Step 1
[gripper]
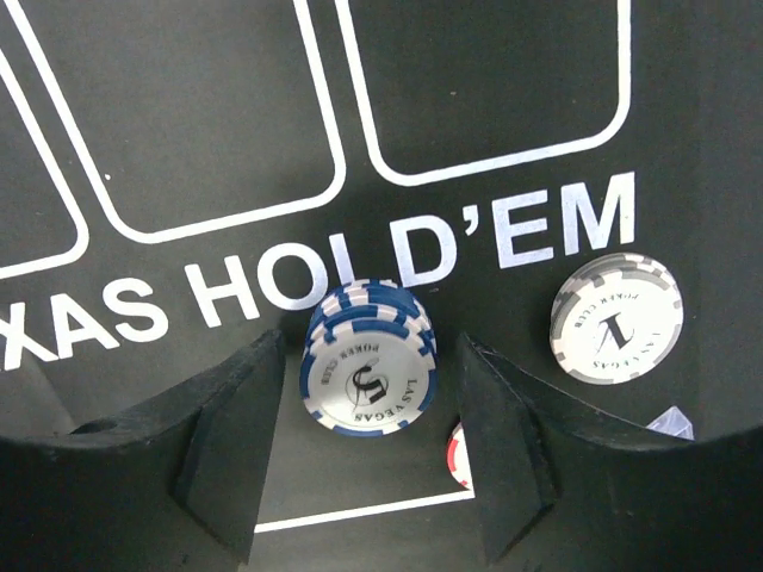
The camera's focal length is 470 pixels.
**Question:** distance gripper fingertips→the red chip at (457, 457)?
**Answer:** 5.6 cm.

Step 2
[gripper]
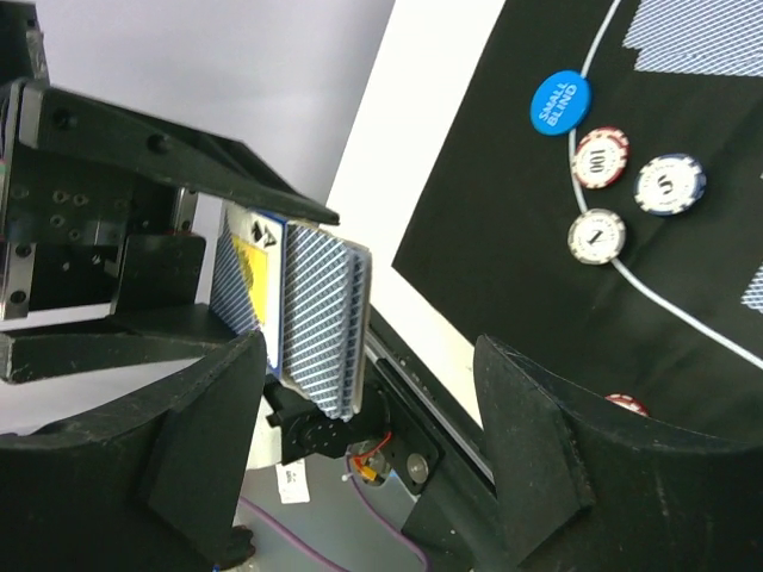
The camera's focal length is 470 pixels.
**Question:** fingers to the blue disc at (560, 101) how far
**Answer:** 31.5 cm.

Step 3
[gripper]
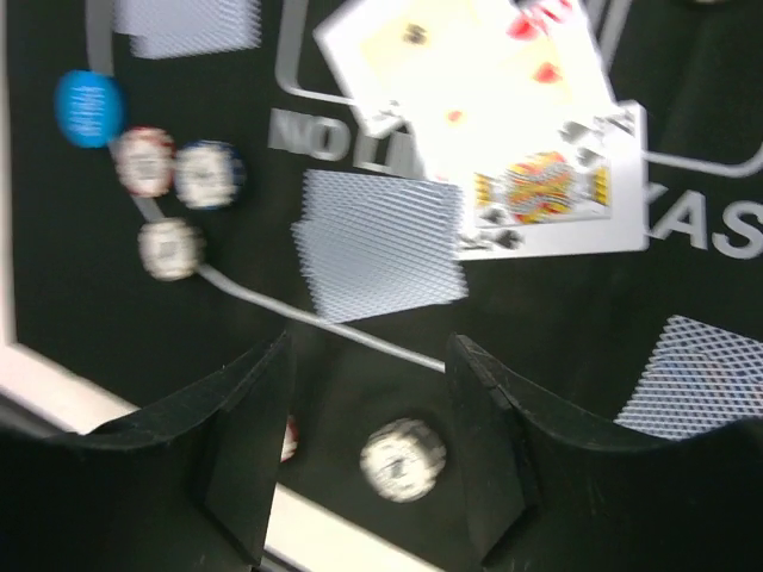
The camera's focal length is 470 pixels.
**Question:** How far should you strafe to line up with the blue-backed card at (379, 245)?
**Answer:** Right: 0.3 cm.

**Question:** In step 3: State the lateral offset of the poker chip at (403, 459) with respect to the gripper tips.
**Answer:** Right: 1.6 cm.

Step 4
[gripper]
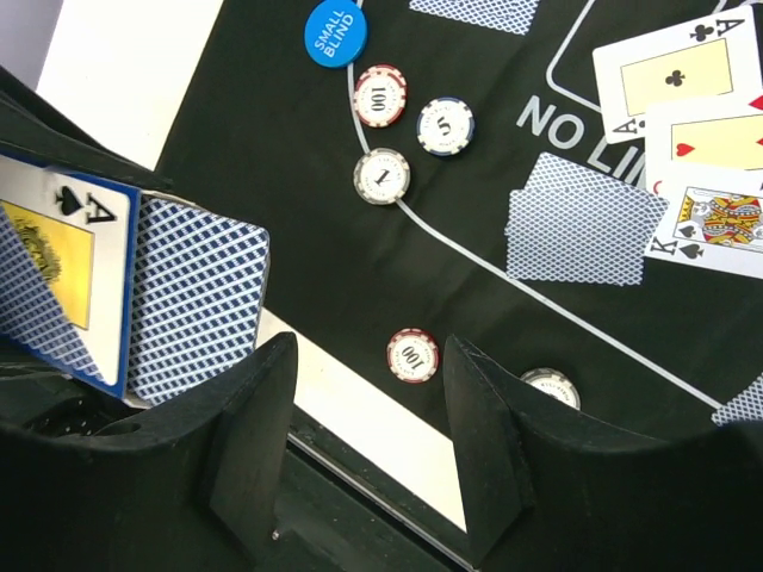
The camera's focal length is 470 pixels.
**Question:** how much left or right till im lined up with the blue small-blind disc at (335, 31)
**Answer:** Left: 3.0 cm.

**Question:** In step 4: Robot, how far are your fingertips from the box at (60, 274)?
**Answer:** 9.8 cm.

